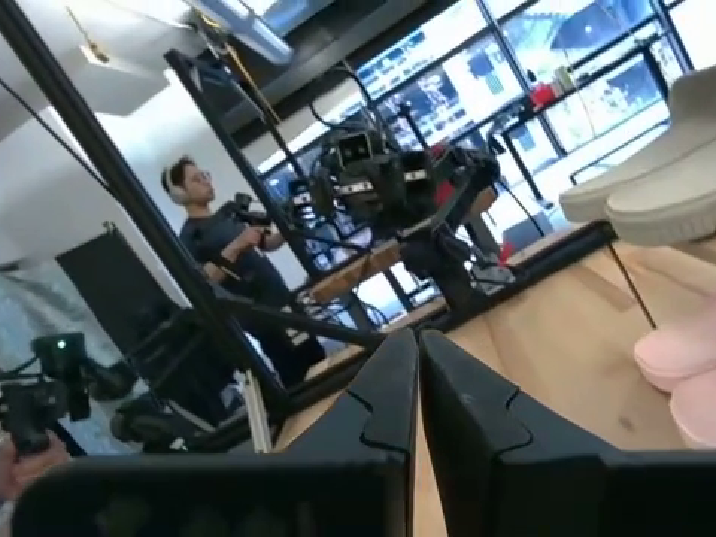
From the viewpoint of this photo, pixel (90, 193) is 355 cm away.
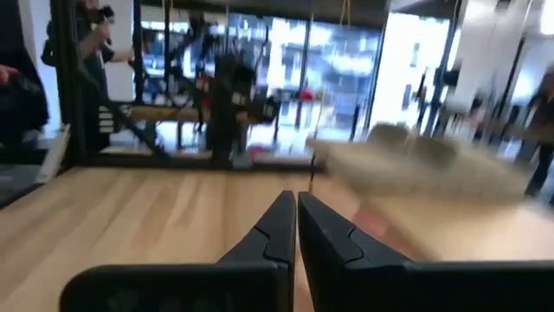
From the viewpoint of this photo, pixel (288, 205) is 9 cm away.
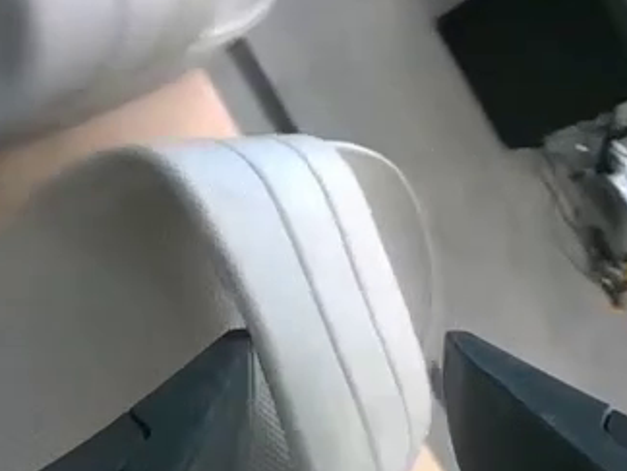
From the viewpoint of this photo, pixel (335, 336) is 12 cm away.
